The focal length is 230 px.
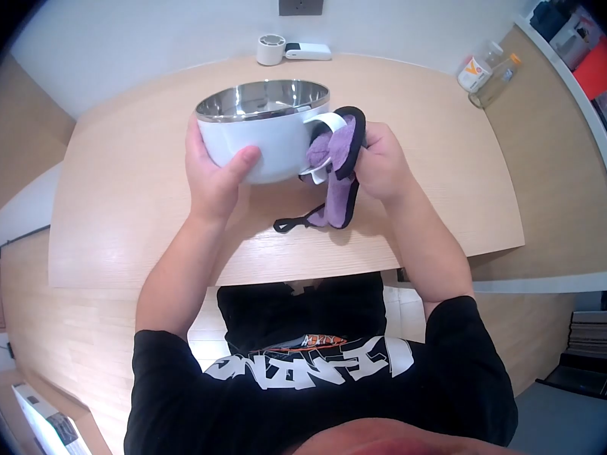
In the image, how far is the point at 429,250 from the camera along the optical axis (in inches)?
10.57

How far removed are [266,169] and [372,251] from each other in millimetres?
207

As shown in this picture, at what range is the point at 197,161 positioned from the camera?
0.232 meters

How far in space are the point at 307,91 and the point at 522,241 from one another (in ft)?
1.833

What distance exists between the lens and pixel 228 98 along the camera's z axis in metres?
0.239

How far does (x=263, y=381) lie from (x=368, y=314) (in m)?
0.421

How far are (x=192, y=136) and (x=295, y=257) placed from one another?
0.216m

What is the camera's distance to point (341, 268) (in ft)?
1.124

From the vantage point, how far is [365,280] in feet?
2.234

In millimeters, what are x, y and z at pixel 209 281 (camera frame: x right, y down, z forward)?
(-135, 75, 308)

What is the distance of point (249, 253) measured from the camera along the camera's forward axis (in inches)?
13.27

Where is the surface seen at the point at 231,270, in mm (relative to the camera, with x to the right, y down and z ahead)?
(-106, 62, 330)

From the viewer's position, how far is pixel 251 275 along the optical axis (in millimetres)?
330

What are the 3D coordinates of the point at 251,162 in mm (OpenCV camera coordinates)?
(-50, -62, 212)

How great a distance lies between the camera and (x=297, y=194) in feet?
1.224

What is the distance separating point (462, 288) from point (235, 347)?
53.3cm

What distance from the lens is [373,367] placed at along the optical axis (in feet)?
0.791
